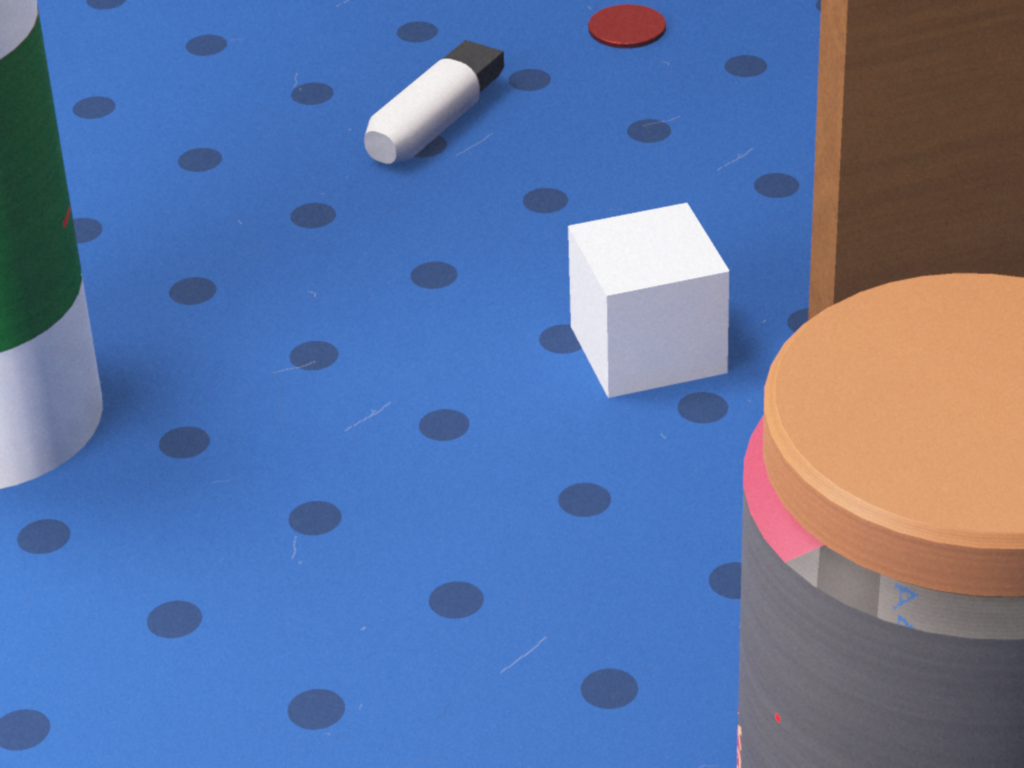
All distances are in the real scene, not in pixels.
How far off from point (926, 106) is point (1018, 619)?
0.594ft

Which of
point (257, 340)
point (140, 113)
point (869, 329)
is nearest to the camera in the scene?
point (869, 329)

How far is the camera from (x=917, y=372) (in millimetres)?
494

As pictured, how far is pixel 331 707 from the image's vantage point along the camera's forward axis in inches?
23.20

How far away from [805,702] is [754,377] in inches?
7.52

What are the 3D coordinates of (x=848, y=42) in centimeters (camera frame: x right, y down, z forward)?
(7.5, -7.7, 59.5)

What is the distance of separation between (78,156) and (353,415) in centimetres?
15.2

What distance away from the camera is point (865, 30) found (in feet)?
1.952

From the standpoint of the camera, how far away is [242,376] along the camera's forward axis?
0.686 m

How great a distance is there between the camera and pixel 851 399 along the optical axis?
489 mm

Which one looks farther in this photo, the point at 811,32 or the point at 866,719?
the point at 811,32

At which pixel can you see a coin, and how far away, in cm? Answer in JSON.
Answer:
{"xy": [627, 26], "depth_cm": 81.6}

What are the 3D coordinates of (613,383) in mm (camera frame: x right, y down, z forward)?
(26, 0, 671)

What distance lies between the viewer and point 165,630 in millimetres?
611

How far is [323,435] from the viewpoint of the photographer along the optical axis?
666 millimetres

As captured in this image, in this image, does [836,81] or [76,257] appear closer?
[836,81]

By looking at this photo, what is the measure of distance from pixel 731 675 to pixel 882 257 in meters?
0.112

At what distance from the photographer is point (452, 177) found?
757 millimetres
